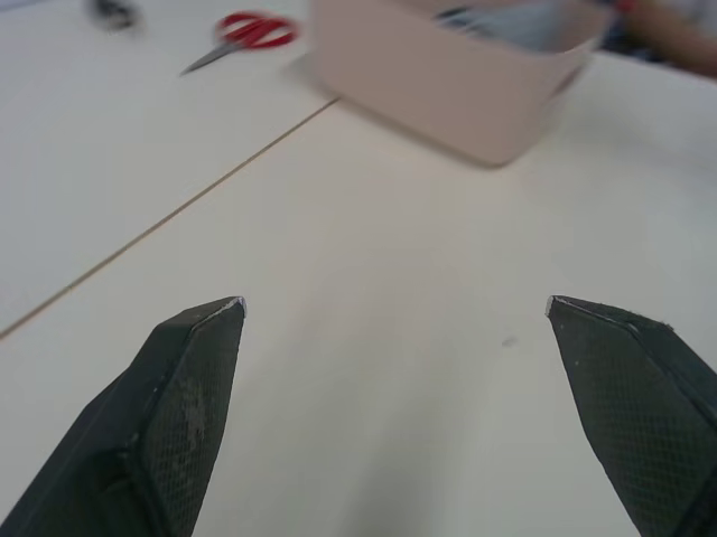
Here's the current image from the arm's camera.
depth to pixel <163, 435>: 0.060 m
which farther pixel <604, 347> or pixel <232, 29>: pixel <232, 29>
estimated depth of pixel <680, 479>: 0.060 m
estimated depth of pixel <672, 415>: 0.062 m
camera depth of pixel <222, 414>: 0.085 m
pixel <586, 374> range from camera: 0.086 m
